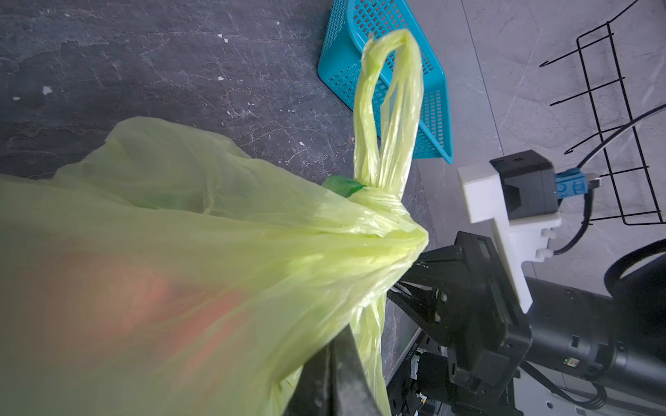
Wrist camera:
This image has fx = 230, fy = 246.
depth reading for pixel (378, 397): 104 mm
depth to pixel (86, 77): 186 mm
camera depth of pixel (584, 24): 433 mm
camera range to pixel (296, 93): 350 mm
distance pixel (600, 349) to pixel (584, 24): 574 mm
